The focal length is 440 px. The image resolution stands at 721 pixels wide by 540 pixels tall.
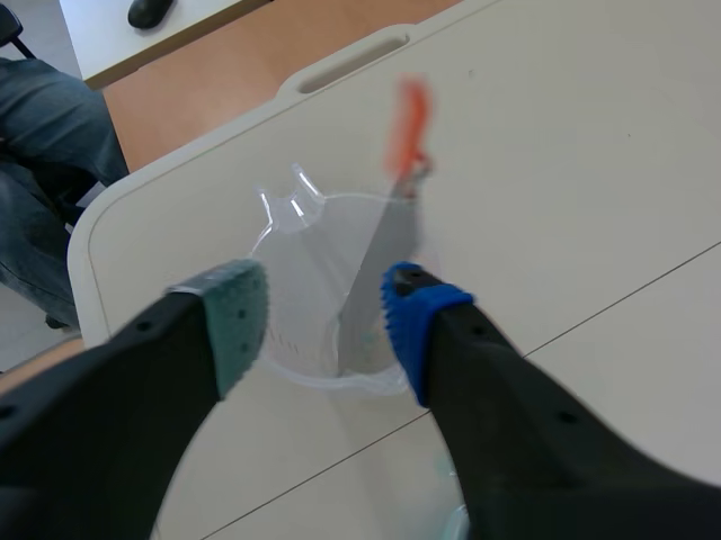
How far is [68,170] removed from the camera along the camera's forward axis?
118.5 cm

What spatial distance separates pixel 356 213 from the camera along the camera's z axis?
0.733 feet

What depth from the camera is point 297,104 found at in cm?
35.4

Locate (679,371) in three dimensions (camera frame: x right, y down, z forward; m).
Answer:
(0.169, 0.056, 0.235)

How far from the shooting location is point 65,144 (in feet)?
3.42

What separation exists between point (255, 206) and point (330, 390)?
146mm

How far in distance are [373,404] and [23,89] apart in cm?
120.7

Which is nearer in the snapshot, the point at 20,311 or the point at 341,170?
the point at 341,170

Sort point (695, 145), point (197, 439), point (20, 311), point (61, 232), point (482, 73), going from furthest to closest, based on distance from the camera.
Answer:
point (20, 311) > point (61, 232) > point (482, 73) > point (695, 145) > point (197, 439)

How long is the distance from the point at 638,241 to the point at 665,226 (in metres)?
0.02

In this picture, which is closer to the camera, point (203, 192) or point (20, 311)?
point (203, 192)

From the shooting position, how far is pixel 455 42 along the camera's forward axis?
354mm

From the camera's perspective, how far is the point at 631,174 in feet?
0.93

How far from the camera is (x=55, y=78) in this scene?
40.95 inches

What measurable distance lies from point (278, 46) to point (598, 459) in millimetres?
772

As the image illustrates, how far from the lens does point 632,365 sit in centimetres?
24.0

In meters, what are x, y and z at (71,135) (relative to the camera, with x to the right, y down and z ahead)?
(-0.703, -0.315, 1.035)

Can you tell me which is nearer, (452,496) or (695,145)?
(452,496)

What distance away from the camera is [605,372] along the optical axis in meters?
0.24

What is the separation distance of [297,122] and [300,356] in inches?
7.30

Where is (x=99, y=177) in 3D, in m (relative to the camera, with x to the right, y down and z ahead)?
(-0.689, -0.234, 1.123)

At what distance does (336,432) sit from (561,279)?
16.2 centimetres

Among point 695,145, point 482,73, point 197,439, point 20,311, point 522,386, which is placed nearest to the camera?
point 522,386
